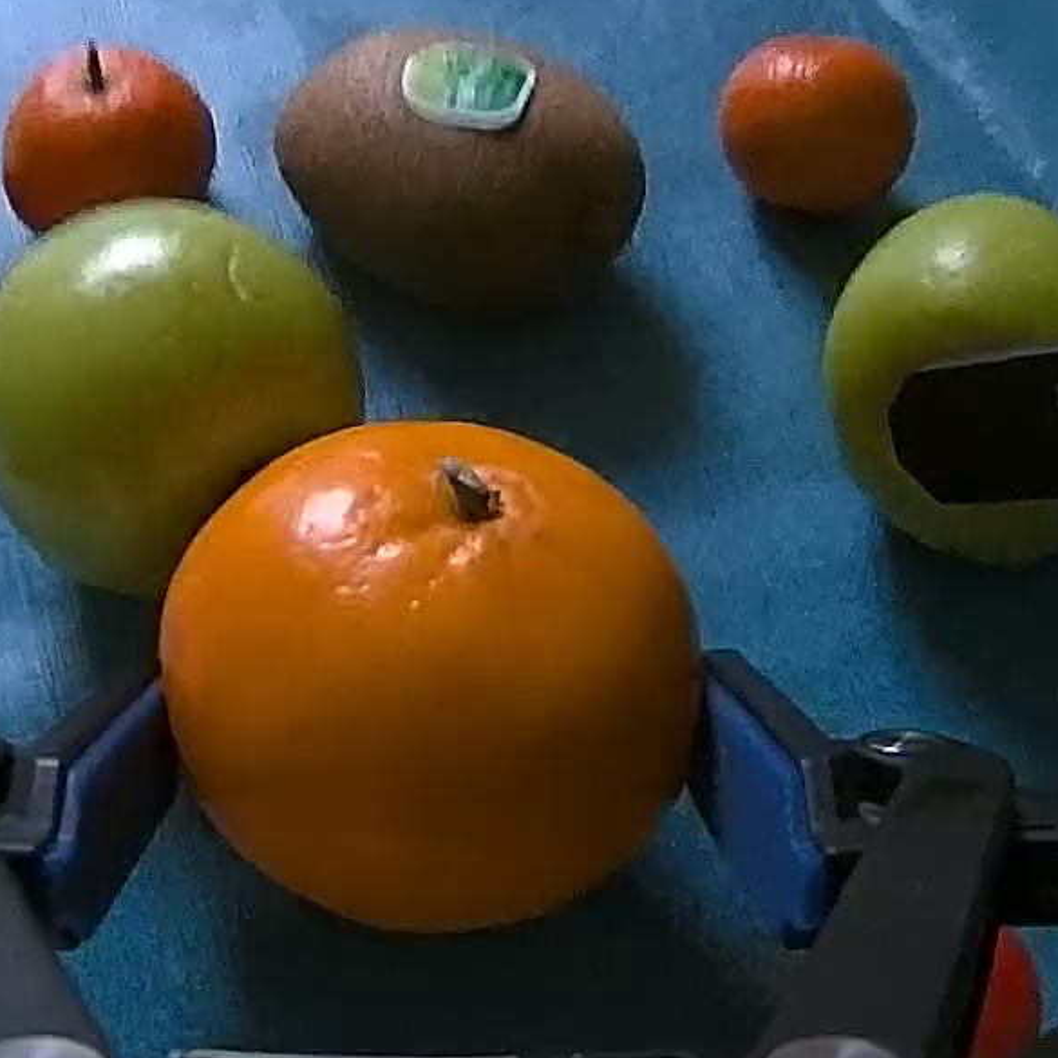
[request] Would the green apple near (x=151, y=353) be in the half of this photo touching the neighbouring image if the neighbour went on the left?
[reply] yes
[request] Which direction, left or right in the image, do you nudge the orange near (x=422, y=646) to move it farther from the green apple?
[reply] right
